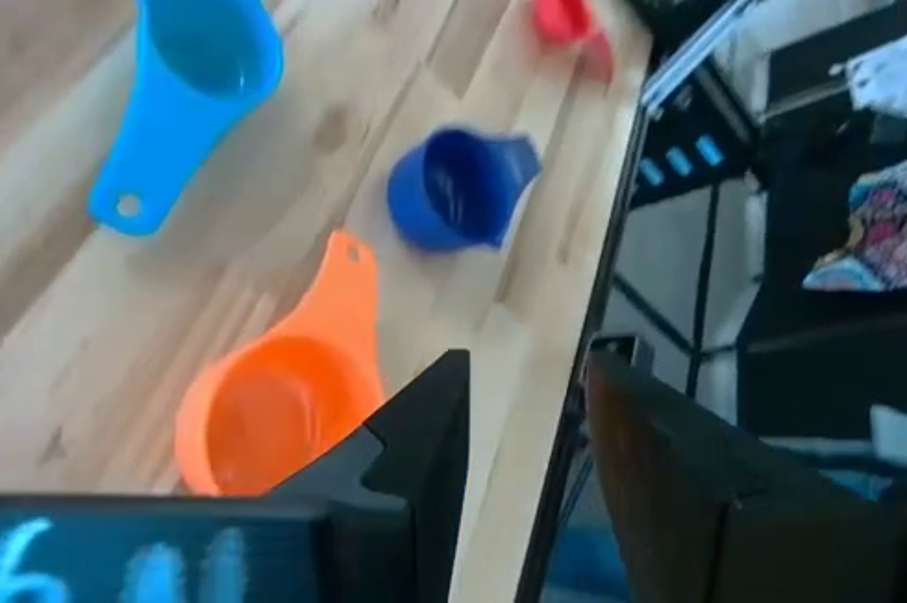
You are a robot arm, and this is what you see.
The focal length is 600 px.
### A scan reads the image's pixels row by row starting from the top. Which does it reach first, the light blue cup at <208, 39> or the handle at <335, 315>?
the light blue cup

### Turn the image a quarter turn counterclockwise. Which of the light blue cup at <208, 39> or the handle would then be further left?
the light blue cup

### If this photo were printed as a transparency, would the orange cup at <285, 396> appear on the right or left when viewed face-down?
right

